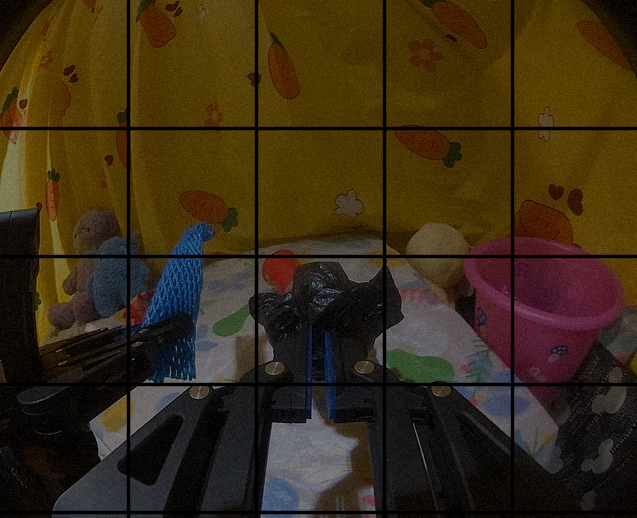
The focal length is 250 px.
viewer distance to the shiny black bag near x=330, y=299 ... 10.9 cm.
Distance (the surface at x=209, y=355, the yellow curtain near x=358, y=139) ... 50.5 cm.
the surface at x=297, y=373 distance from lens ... 7.8 cm.
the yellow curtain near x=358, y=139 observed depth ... 49.0 cm.
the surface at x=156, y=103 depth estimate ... 41.6 cm.
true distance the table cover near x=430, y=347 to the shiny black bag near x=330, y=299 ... 21.0 cm.
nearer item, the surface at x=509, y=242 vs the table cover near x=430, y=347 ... The table cover near x=430, y=347.
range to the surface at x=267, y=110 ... 40.1 cm.
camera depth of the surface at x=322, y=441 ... 17.8 cm.
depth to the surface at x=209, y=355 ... 31.1 cm.
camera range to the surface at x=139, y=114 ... 37.0 cm.
